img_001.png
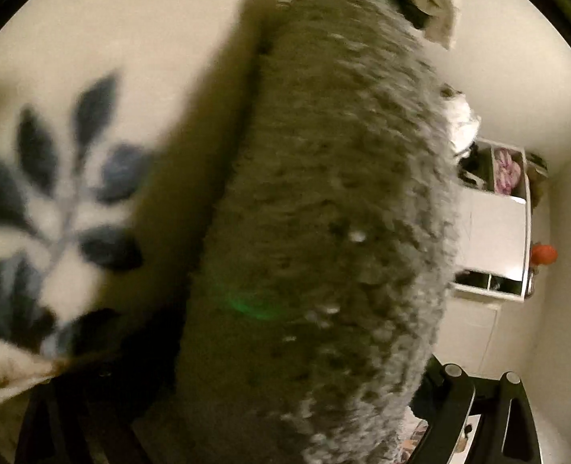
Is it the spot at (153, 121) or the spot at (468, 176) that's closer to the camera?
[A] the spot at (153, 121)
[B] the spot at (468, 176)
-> A
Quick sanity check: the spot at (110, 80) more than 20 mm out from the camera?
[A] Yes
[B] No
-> A
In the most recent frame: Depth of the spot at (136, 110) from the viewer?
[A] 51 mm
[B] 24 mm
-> A
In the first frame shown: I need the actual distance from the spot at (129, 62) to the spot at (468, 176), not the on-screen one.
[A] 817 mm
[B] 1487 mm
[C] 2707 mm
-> C
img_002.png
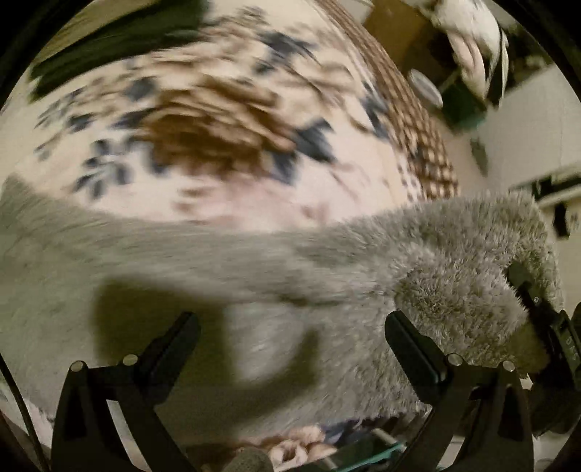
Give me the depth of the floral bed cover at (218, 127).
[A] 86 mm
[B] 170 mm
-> B
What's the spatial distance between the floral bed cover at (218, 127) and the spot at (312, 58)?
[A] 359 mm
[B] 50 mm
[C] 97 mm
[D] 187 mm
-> D
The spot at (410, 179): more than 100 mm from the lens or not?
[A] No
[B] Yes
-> B
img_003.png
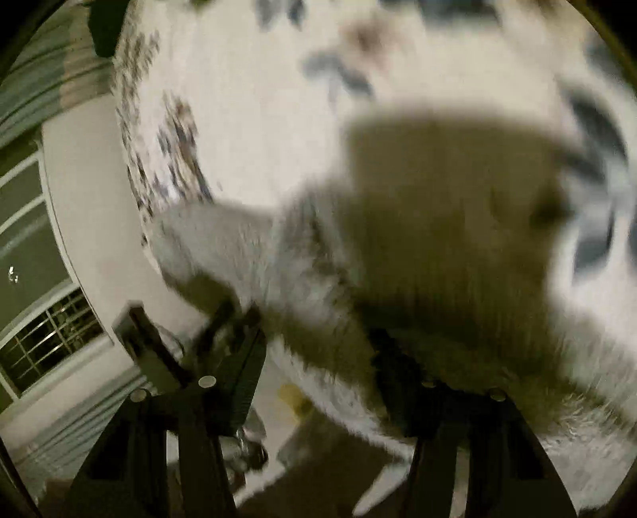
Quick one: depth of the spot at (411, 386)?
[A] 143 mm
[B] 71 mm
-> B
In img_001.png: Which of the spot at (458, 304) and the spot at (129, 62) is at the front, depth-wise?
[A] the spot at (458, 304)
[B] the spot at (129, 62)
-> B
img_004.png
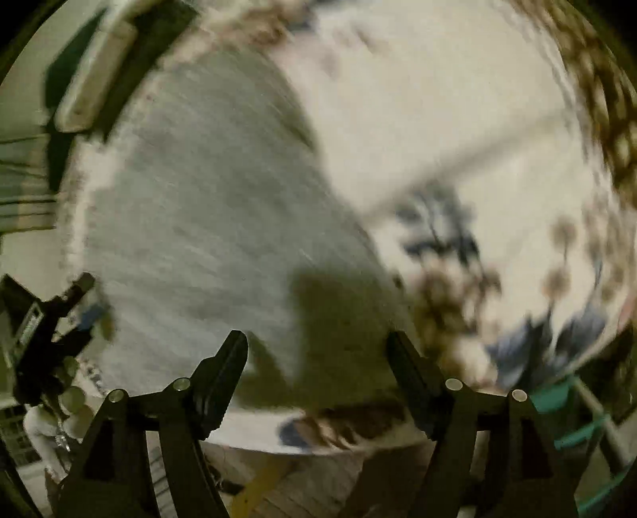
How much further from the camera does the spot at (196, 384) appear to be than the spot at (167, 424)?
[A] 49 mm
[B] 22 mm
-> B
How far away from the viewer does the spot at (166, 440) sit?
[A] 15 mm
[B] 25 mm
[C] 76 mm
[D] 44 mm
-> D
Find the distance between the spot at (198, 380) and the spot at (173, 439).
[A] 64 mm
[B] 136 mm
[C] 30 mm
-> C
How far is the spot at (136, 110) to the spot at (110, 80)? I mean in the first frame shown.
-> 13 mm.
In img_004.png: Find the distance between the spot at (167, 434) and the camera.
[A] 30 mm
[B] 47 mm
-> B
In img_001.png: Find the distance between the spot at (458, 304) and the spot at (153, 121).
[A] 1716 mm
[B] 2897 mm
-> B
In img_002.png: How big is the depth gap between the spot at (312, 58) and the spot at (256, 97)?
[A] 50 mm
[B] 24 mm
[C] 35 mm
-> C
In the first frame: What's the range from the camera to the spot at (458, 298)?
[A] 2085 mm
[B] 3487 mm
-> A
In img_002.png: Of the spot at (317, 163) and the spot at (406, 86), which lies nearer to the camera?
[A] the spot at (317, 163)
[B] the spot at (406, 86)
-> A
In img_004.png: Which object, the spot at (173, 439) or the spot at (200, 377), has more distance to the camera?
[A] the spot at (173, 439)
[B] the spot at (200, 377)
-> B
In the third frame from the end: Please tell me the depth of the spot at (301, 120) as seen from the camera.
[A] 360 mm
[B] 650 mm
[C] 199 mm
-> C
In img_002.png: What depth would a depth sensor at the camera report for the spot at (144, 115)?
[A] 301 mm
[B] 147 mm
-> B
